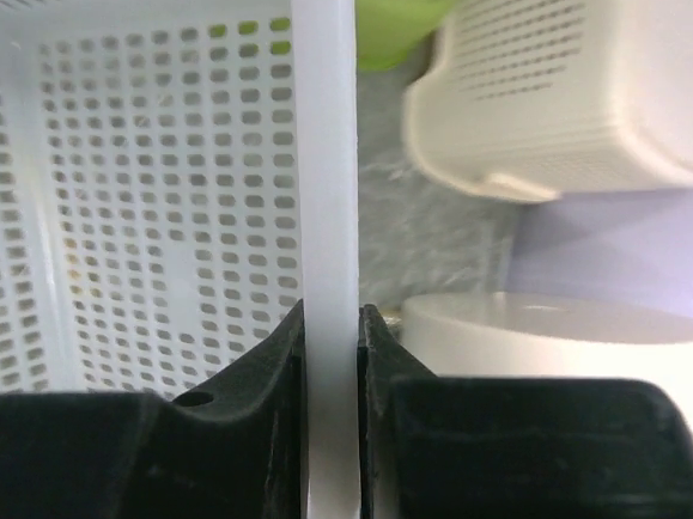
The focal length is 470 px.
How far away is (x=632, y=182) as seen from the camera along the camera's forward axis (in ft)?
1.336

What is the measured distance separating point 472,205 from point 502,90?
0.168 metres

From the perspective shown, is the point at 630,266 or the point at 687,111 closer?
the point at 687,111

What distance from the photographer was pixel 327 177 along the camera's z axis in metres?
0.103

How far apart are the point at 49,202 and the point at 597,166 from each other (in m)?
0.389

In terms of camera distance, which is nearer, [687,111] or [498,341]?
[498,341]

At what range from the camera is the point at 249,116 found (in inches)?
8.24

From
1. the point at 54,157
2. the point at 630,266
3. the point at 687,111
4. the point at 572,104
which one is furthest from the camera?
the point at 630,266

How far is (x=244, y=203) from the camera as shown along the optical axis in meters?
0.217

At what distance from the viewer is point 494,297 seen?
48.7 cm

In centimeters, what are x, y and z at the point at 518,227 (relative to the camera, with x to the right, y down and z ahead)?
(21.8, -4.0, 58.9)

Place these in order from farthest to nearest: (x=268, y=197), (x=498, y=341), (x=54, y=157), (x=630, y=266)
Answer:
(x=630, y=266), (x=498, y=341), (x=54, y=157), (x=268, y=197)

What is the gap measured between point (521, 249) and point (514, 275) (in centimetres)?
3.6

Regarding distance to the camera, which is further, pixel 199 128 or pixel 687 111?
pixel 687 111

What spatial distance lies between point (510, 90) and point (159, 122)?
0.275 metres

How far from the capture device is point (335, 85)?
0.099m

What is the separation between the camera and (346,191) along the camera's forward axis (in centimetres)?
10.3

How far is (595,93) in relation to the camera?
32.0cm

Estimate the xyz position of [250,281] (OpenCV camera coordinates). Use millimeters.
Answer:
(-45, 10, 225)

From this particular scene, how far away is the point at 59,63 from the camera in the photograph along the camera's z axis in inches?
9.21

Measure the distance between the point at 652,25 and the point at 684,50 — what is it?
63mm

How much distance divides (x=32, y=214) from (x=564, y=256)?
0.539 metres

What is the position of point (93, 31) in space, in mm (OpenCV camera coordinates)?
(-119, -108, 222)
